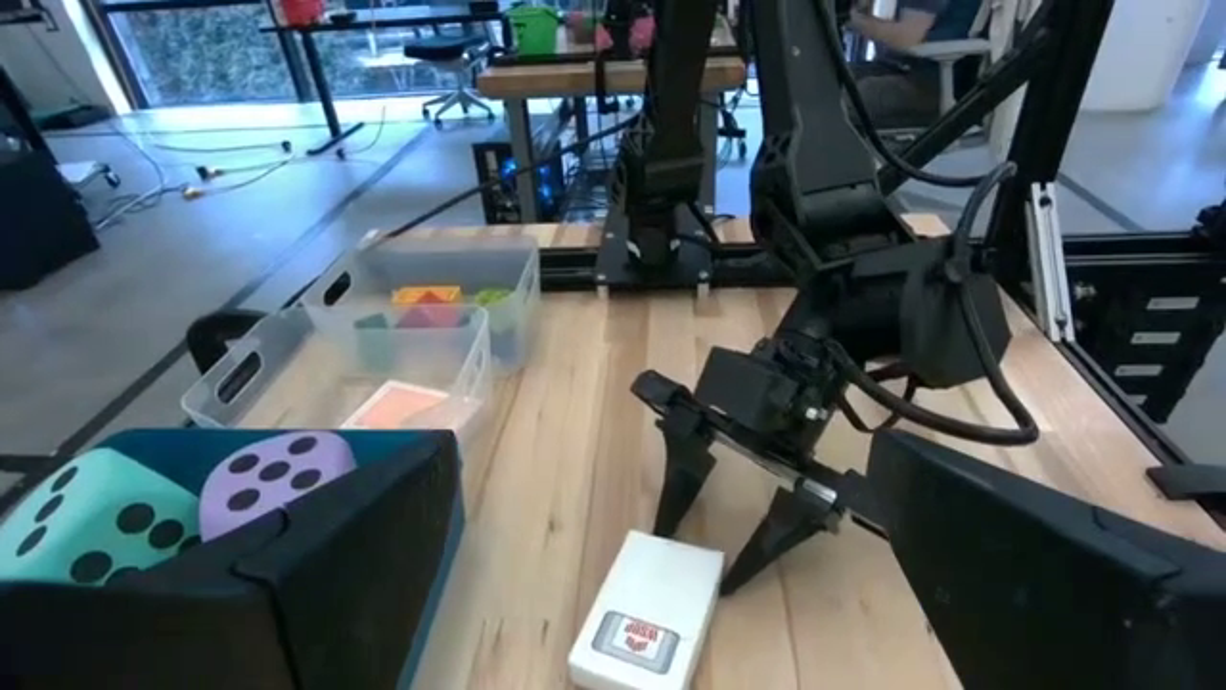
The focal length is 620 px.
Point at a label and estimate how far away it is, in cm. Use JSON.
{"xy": [640, 643], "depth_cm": 32.8}
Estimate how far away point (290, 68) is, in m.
4.319
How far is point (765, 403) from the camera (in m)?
0.319
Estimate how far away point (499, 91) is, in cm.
176.9
